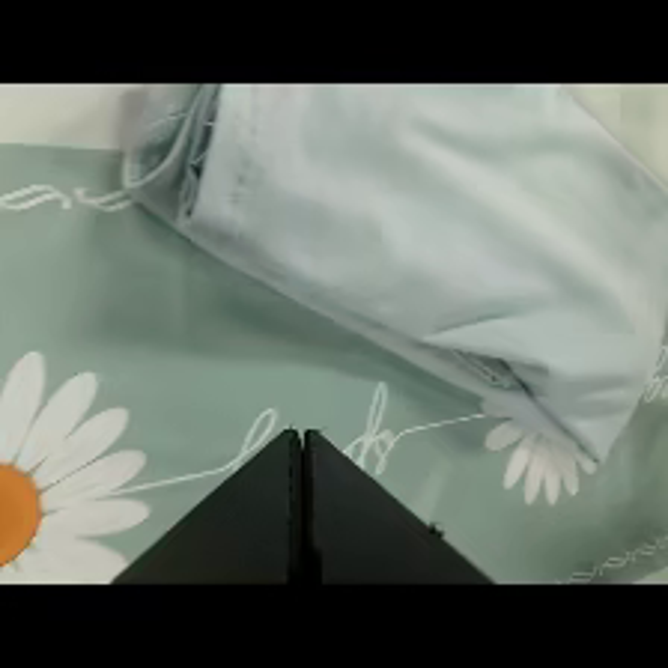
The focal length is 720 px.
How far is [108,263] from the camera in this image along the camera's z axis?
283mm

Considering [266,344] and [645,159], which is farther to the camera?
[645,159]

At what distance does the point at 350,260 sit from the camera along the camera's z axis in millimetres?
349

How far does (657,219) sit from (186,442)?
36.6cm

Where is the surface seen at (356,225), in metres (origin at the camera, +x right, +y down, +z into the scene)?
(0.022, -0.059, 0.350)

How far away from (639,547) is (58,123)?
44.1 centimetres

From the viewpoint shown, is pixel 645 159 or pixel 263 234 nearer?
pixel 263 234

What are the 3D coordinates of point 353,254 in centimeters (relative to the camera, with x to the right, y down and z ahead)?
(2.0, -4.4, 35.0)

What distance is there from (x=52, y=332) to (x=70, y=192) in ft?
0.177

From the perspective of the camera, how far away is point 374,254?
0.357 m

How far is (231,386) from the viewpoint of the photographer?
313mm

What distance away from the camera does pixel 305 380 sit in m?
0.335

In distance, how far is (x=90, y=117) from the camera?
0.276m

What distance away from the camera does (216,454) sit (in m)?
0.309

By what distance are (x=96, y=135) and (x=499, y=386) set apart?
25.2 cm

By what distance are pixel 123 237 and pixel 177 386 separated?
0.065 metres

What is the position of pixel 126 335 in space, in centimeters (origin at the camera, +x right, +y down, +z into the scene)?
(-7.4, -0.4, 28.7)

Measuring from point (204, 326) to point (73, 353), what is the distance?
0.186 feet

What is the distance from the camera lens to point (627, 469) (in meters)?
0.474

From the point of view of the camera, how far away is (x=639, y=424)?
48.1cm

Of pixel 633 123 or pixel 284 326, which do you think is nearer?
pixel 284 326
